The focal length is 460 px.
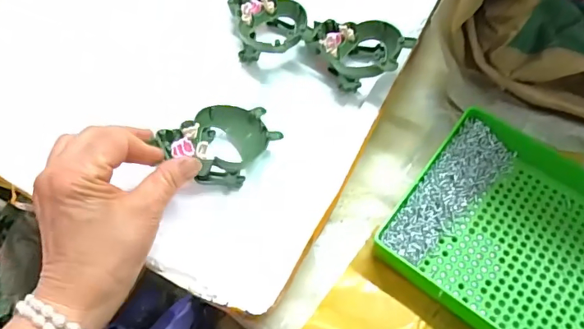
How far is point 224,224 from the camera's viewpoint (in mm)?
350

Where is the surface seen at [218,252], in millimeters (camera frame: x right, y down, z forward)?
(-53, 64, 335)

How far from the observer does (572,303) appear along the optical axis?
33.2 centimetres

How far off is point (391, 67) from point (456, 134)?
7.7 cm

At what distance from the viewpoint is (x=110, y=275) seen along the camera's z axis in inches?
10.21

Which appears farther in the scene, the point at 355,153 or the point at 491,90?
the point at 491,90

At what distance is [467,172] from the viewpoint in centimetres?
36.8

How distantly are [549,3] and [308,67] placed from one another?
212mm

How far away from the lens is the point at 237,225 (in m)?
0.35

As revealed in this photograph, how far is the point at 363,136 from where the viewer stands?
36.8 centimetres

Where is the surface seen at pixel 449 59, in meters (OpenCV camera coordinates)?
(0.138, -0.092, 0.408)

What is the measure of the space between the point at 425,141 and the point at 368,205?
0.259 feet

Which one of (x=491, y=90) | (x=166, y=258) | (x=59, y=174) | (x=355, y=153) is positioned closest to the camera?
(x=59, y=174)

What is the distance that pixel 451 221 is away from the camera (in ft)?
1.18

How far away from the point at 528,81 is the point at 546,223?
125 millimetres

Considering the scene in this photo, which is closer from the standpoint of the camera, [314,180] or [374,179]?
[314,180]

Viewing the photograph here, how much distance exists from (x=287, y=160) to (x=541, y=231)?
200mm

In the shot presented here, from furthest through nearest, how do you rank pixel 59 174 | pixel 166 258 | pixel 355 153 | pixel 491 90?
pixel 491 90 > pixel 355 153 > pixel 166 258 > pixel 59 174

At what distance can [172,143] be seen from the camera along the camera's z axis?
0.34 meters

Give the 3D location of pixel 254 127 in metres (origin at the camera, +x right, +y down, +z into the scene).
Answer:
(-0.031, -0.030, 0.370)

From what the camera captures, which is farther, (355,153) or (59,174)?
(355,153)

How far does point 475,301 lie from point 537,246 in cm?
6.6

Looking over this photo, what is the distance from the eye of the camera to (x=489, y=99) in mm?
419
